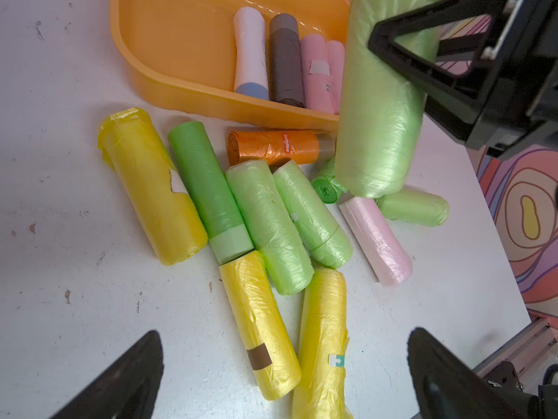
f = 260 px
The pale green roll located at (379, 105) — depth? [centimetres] It's about 16.5 cm away.
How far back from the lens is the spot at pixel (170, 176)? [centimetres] Roughly 24.9 cm from the viewpoint.
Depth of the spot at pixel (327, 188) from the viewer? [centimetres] 35.0 cm.
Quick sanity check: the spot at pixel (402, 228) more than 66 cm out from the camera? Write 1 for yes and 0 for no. 0
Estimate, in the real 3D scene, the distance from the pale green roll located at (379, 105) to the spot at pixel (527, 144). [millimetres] Straight line: 79 mm.
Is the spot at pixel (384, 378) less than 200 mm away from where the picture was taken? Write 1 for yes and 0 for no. 0
